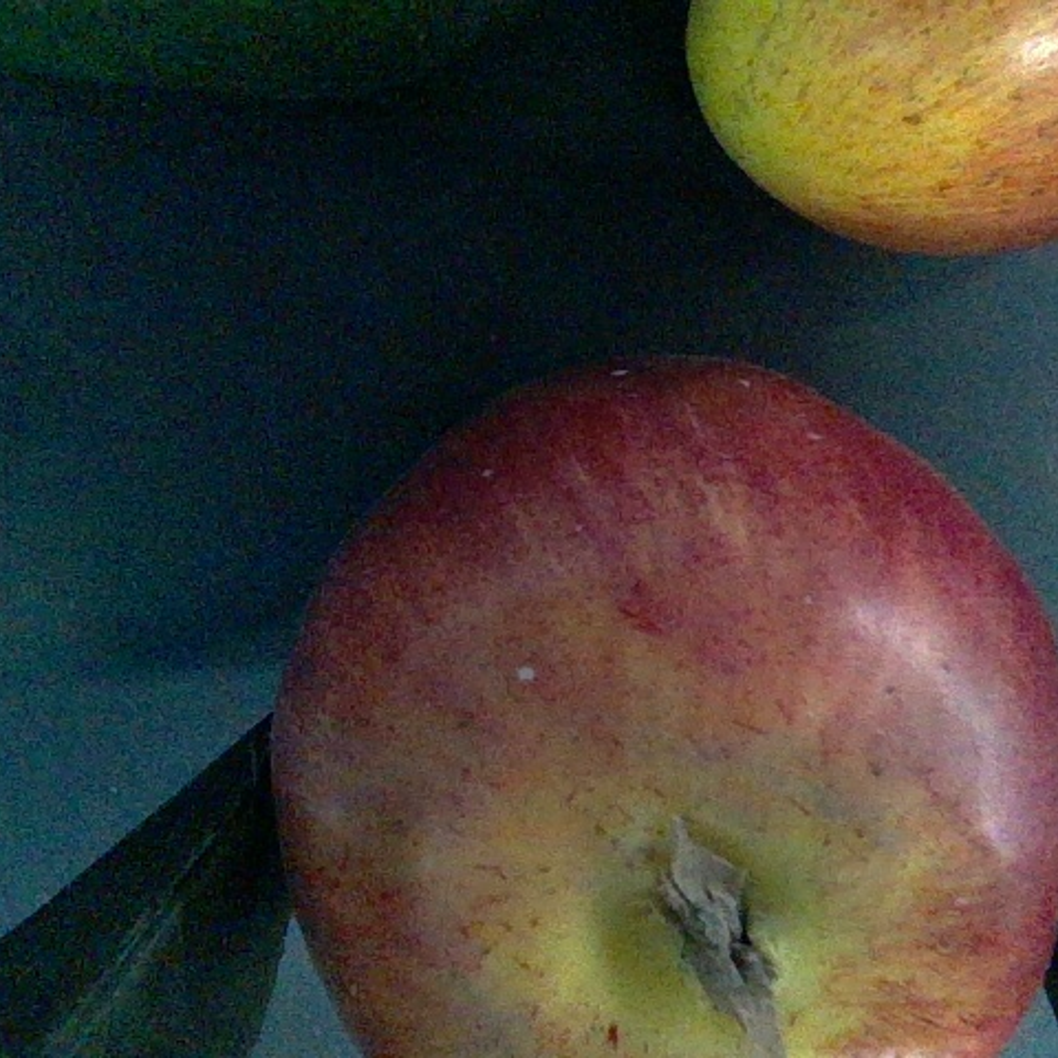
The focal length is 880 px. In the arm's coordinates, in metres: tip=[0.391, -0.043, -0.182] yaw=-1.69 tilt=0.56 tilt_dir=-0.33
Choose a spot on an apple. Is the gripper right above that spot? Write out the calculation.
Apple: at (677, 664)
Spot straight below the gripper: (646, 736)
Offset right in the picture ~ -0.007 m (as if seen from straight overhead; perspective puts the point's pixel right of the landing spot)
Offset up in the picture ~ 0.013 m
Picture right, in the arm's axes = (cos(yaw), sin(yaw)) = (cos(-1.69), sin(-1.69)) = (-0.119, -0.993)
Picture up, in the arm's axes = (-sin(yaw), cos(yaw)) = (0.993, -0.119)
Move = offset right * picture right + offset up * picture up = -0.007 * (-0.119, -0.993) + 0.013 * (0.993, -0.119) = (0.014, 0.005) m
New position = tip + move = (0.391, -0.043) + (0.014, 0.005) = (0.405, -0.038) m
Length of the move = sqrt(0.014**2 + 0.005**2) = 0.015 m
Lined up (within 0.02 m)? 0.015 < 0.02, so yes
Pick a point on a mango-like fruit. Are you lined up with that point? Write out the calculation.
Mango-like fruit: at (997, 113)
Spot straight below the gripper: (646, 736)
Offset right in the picture ~ 0.025 m
Offset up in the picture ~ 0.061 m
Picture right, in the arm's axes = (cos(yaw), sin(yaw)) = (cos(-1.69), sin(-1.69)) = (-0.119, -0.993)
Picture up, in the arm's axes = (-sin(yaw), cos(yaw)) = (0.993, -0.119)
Move = offset right * picture right + offset up * picture up = 0.025 * (-0.119, -0.993) + 0.061 * (0.993, -0.119) = (0.058, -0.032) m
New position = tip + move = (0.391, -0.043) + (0.058, -0.032) = (0.449, -0.075) m
Length of the move = sqrt(0.058**2 + (-0.032)**2) = 0.066 m
Lined up (within 0.02 m)? 0.066 >= 0.02, so no
